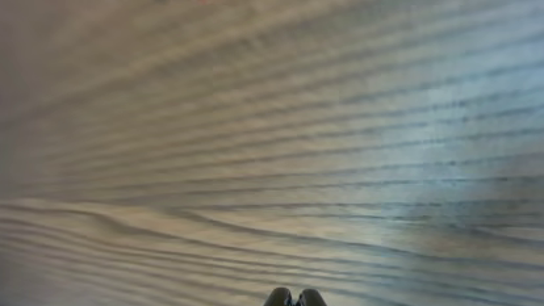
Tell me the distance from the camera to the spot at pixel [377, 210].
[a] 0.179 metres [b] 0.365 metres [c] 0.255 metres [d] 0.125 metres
[a]
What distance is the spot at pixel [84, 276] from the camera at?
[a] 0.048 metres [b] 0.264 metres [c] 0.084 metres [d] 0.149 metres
[b]
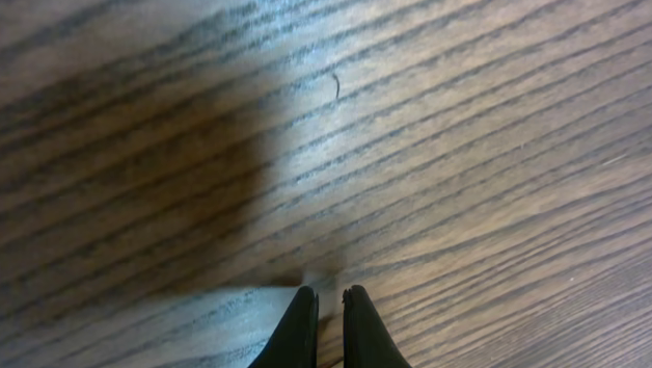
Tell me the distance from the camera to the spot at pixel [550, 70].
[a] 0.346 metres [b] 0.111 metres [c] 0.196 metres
[b]
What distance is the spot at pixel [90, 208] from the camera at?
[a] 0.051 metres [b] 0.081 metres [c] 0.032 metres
[b]
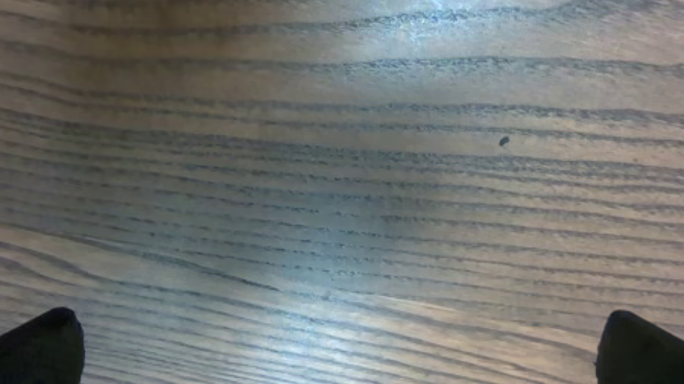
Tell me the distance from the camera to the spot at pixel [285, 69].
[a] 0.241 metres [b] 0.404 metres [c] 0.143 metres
[c]
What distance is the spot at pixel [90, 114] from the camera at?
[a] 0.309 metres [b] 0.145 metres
[b]
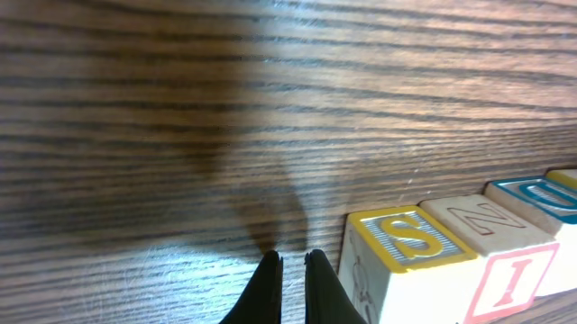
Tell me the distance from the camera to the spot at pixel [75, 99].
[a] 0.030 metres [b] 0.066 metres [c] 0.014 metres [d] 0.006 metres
[b]
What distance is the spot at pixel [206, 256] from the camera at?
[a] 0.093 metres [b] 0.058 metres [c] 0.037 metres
[a]
